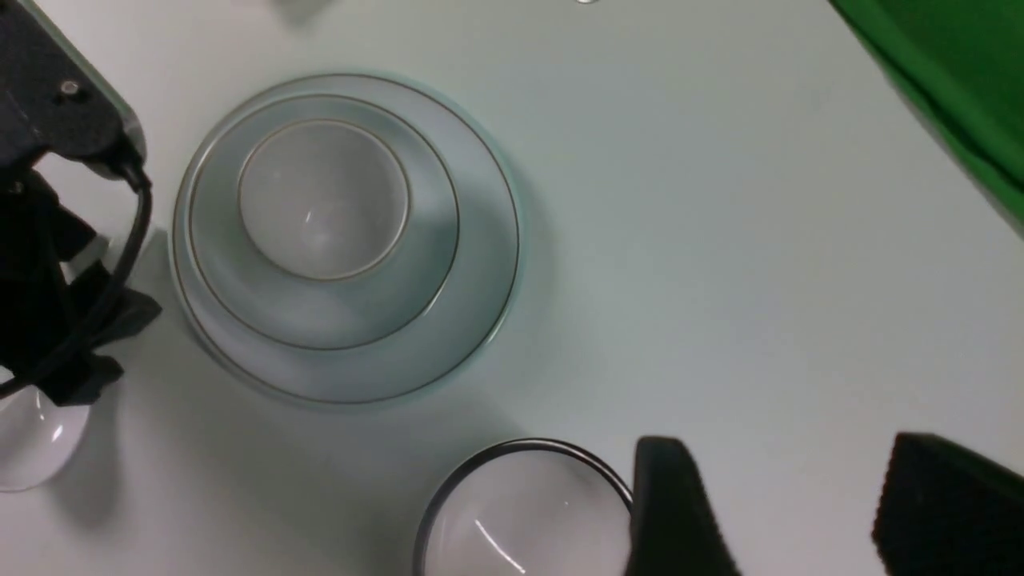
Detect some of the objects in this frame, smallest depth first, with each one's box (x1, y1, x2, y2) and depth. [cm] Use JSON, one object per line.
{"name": "white bowl", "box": [170, 74, 519, 403], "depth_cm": 33.0}
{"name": "gray plate", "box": [187, 96, 459, 350], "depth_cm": 34.9}
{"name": "white bowl", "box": [414, 439, 631, 576], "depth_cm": 37.2}
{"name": "gray plate", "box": [170, 74, 519, 403], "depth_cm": 39.7}
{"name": "green cloth", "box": [830, 0, 1024, 223], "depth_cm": 44.3}

